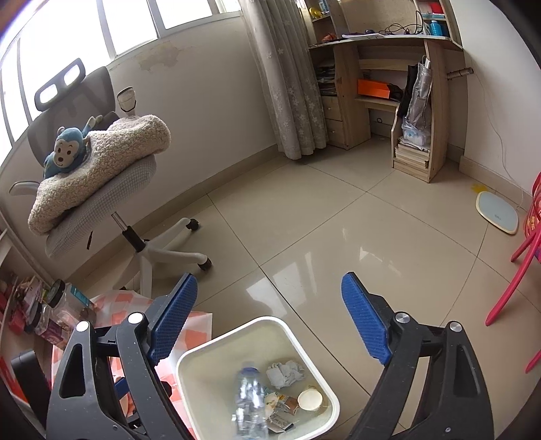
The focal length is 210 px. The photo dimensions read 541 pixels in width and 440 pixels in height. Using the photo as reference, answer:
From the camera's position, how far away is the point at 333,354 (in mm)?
462

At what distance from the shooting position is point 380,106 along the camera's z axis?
102.1 cm

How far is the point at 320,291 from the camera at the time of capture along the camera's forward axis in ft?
2.035

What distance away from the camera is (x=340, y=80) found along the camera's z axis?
3.238ft

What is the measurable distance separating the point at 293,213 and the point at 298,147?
0.495 m

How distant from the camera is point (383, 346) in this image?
0.061 meters

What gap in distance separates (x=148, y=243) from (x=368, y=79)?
5.172 feet

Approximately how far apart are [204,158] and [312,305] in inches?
41.77

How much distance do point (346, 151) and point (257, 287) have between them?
40.98 inches

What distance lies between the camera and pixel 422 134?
726 millimetres

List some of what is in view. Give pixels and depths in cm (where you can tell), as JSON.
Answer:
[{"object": "office chair", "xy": [101, 189], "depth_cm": 42.0}, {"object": "clear plastic bottle", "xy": [248, 395]}, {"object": "white bin", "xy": [236, 327]}, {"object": "floor scale", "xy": [496, 212]}]

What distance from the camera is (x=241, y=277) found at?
747mm

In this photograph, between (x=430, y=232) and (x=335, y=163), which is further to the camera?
(x=335, y=163)

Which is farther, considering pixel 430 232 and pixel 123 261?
pixel 123 261

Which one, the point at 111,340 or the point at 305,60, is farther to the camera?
the point at 305,60

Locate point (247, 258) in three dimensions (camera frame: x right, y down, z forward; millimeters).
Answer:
(-94, 145, 813)

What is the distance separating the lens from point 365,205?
2.767 ft

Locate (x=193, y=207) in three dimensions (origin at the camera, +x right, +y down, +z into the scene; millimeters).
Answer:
(-484, -83, 1241)
